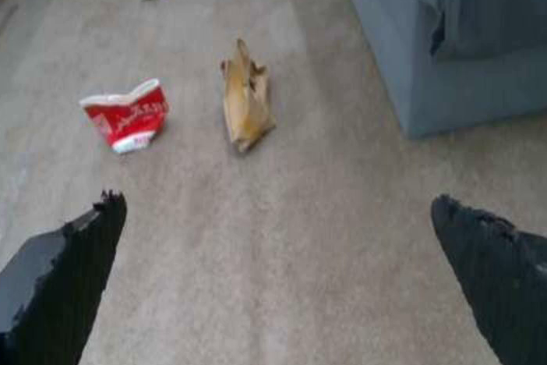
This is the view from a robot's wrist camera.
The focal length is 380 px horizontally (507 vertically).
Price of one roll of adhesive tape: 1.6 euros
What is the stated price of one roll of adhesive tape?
The stated price of one roll of adhesive tape is 1.6 euros.

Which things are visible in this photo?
The photo shows a crumpled red-and-white item, a crumpled tan item, a blue-grey object at the upper right, a carpet-like floor and two dark gripper fingers.

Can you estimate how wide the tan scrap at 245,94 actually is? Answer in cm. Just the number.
9.2

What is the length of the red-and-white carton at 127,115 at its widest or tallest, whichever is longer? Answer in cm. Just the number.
14.7

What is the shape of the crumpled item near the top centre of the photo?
It is elongated and irregular, with a narrow, twisted upper end.

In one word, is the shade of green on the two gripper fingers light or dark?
Black

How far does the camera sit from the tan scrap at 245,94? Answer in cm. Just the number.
65.1

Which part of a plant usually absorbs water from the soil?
The roots

